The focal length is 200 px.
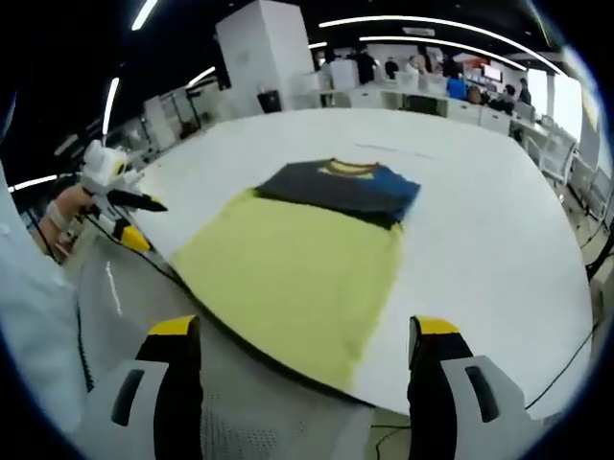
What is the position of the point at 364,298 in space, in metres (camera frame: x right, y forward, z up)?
(0.073, 0.227, -0.081)

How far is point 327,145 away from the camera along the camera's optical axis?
607mm

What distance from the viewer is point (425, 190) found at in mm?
353

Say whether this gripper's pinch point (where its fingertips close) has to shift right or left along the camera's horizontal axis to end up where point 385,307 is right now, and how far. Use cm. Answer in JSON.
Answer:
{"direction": "right", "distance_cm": 8.4}

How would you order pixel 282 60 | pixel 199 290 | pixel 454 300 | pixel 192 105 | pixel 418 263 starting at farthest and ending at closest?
pixel 192 105, pixel 282 60, pixel 199 290, pixel 418 263, pixel 454 300

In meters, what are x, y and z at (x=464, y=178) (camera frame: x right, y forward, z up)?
(0.382, 0.358, 0.123)

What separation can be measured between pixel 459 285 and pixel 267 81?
3.214 m

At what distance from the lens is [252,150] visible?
717mm

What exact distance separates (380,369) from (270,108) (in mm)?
2838

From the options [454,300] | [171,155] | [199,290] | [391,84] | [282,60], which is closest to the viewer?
[454,300]

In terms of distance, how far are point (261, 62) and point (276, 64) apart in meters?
0.273

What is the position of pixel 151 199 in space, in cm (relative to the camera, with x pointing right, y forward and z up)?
(-29.9, 31.6, 6.1)

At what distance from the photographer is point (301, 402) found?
0.153 m

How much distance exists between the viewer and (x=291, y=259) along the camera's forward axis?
0.969ft

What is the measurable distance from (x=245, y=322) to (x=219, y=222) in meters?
0.240

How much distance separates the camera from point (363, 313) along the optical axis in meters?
0.213

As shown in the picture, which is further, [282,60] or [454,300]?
[282,60]

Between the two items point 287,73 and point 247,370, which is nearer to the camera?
point 247,370

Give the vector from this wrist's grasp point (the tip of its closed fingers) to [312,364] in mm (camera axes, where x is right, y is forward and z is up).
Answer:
(-2, 53, -86)

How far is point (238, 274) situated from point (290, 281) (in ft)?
0.276

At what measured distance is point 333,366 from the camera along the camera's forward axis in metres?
0.175

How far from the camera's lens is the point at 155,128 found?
4.079 metres

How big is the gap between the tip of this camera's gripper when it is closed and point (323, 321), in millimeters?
102

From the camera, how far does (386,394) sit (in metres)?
0.139

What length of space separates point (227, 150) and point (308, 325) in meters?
0.828

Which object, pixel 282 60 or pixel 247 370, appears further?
pixel 282 60

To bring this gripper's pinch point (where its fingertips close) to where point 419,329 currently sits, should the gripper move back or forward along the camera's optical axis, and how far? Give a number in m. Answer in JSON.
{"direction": "back", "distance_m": 0.045}
